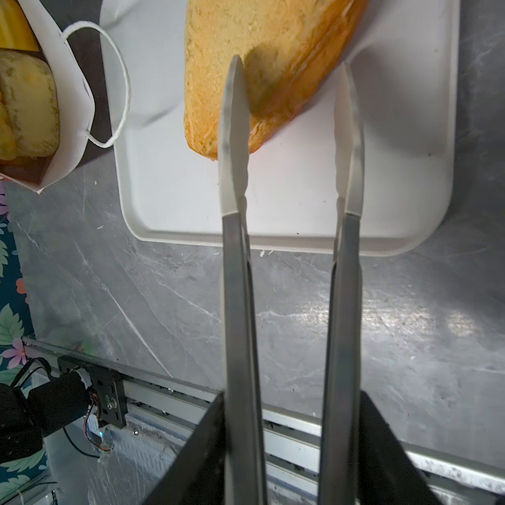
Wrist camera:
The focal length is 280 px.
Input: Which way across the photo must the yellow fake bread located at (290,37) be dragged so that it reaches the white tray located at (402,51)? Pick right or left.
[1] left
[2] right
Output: 2
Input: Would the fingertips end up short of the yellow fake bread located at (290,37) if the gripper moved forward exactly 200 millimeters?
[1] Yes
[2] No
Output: 2
